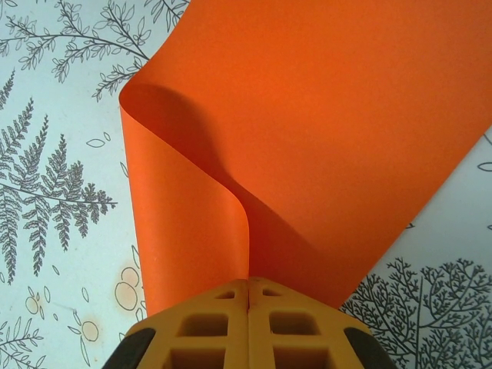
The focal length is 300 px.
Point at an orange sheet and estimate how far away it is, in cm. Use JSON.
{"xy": [293, 128], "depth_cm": 9.0}
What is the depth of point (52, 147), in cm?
12.8
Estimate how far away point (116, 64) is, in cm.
11.6
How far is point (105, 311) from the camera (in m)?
0.12
